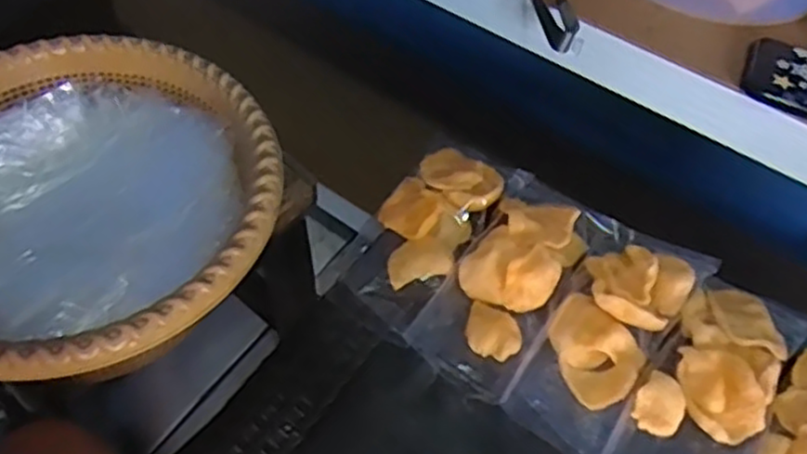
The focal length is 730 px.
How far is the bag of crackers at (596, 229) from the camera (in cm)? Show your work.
Edge pixels: (567, 198), (436, 368)
Physical span ≈ 16.9 cm
Span in pixels = √((567 − 436)² + (368 − 198)²) = 215 px
Depth = focal length × physical span ÷ span in pixels = 730 × 16.9 ÷ 215 = 57.4 cm
